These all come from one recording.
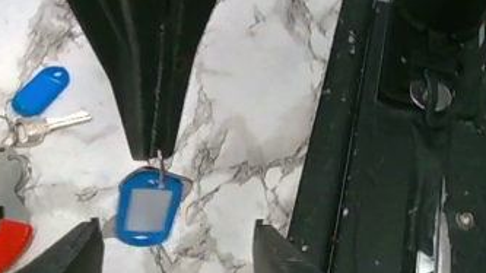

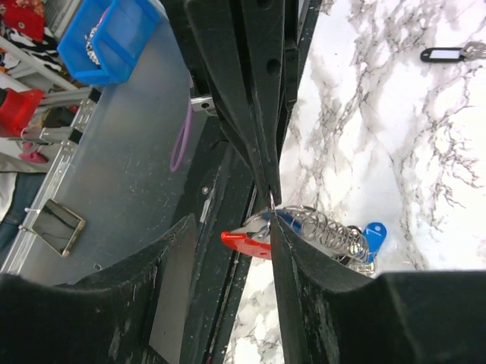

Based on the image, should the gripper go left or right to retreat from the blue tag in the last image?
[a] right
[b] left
b

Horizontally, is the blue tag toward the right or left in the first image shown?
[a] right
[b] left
b

